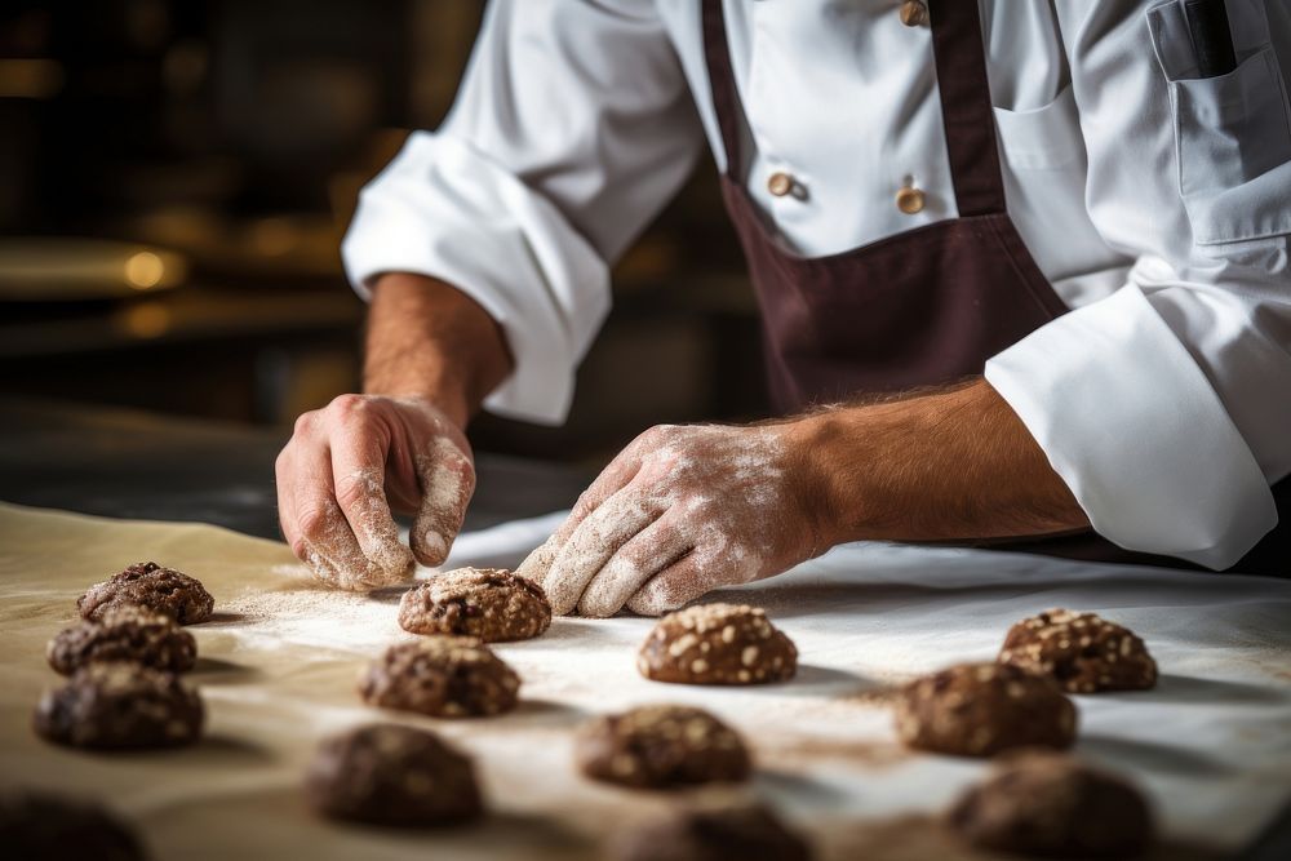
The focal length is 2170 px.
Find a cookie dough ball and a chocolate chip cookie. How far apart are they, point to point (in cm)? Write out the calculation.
Cookie dough ball: at (984, 711), depth: about 99.4 cm
Chocolate chip cookie: at (717, 647), depth: about 108.7 cm
Difference across the image: about 12.1 cm
Depth difference = 108.7 - 99.4 = 9.3 cm
Total distance = sqrt(difference across the image^2 + depth difference^2) = sqrt(12.1^2 + 9.3^2) = 15.3 cm
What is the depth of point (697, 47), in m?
1.464
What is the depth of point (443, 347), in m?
1.474
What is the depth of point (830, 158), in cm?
139.5
